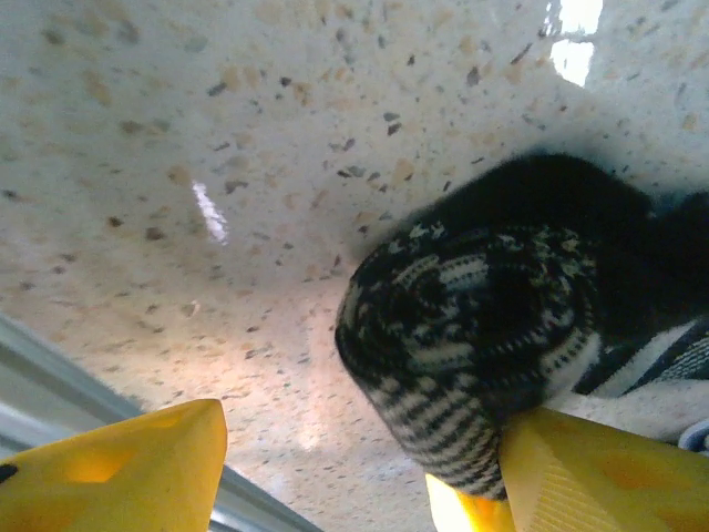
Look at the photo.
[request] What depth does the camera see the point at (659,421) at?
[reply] The scene depth at the point at (659,421) is 22.6 centimeters.
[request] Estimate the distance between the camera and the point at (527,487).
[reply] Seen from the camera, the point at (527,487) lies at a depth of 7.8 centimeters.
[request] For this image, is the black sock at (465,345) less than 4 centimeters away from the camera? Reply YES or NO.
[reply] NO
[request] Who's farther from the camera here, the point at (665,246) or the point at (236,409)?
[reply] In terms of distance to the camera, between the point at (665,246) and the point at (236,409) the larger belongs to the point at (236,409).
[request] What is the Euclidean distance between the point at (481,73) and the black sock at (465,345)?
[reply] Measured point to point, the point at (481,73) and the black sock at (465,345) are 4.5 centimeters apart.
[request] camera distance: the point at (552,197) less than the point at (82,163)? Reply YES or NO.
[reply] NO
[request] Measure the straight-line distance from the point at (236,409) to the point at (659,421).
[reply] A string stretched from the point at (236,409) to the point at (659,421) would measure 22.4 centimeters.
